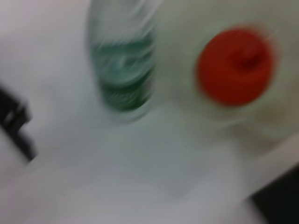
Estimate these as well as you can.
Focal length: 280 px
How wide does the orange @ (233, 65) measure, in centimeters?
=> About 8.0 centimeters
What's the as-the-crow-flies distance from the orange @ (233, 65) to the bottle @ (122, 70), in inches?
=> About 4.7 inches
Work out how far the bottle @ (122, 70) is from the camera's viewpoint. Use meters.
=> About 0.238 meters
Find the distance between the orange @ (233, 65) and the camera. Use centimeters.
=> About 28.7 centimeters
